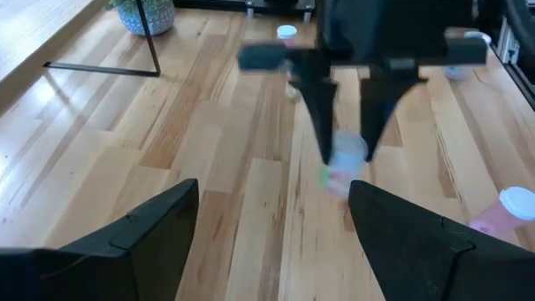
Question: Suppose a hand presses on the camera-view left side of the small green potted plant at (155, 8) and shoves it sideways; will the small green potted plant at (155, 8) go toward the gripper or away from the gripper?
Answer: Toward the gripper.

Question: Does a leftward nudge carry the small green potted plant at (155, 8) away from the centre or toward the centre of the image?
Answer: Away from the centre.

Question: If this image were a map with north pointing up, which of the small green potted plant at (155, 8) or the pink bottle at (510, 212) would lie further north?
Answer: The small green potted plant.

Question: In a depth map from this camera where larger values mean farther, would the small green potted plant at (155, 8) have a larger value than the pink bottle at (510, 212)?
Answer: Yes.

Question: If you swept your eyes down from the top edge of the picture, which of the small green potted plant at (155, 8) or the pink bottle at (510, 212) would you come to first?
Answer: The small green potted plant.

